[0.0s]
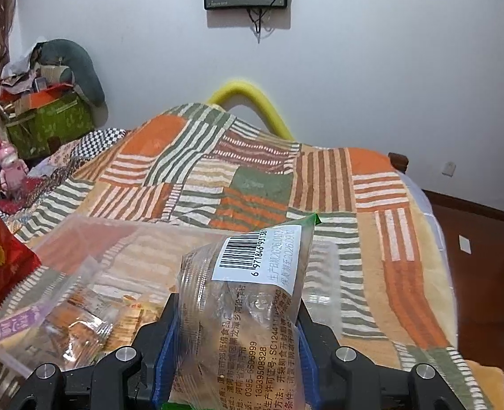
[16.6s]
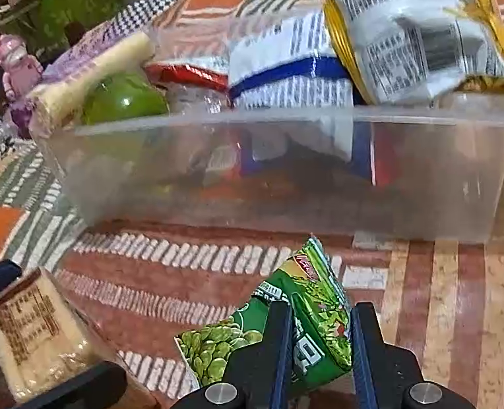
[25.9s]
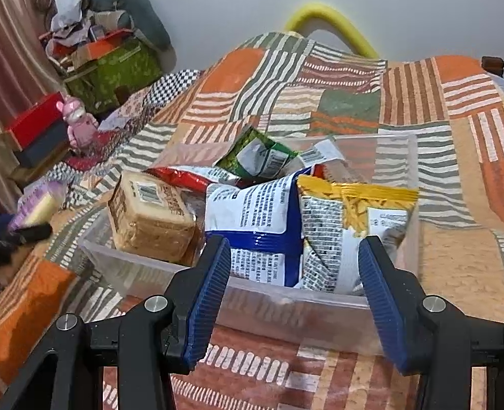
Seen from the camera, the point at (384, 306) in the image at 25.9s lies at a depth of 0.084 meters.
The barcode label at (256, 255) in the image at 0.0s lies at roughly 0.099 meters from the camera.
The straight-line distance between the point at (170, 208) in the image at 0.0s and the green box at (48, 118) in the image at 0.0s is 1.281 meters.
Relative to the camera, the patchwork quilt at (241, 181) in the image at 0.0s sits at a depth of 0.501 meters.
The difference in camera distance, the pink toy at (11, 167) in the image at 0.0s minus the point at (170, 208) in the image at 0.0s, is 0.276 meters.
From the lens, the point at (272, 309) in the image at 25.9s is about 0.161 meters away.
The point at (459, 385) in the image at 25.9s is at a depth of 0.048 meters.
